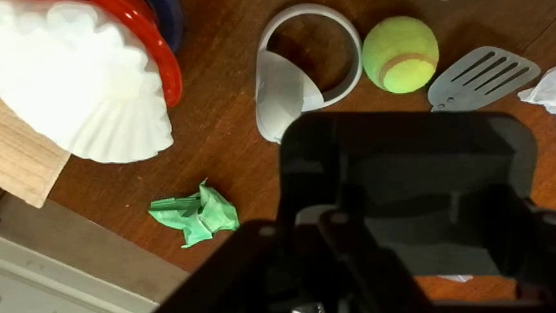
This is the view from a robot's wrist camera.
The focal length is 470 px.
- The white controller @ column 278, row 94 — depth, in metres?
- 0.361 metres
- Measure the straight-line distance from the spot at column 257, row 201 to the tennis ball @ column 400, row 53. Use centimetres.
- 25.0 centimetres
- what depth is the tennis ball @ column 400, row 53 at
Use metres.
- 0.353 metres
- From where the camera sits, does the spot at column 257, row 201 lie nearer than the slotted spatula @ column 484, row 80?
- Nope
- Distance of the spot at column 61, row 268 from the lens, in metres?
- 1.772 metres
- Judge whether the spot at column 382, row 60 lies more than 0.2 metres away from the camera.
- Yep
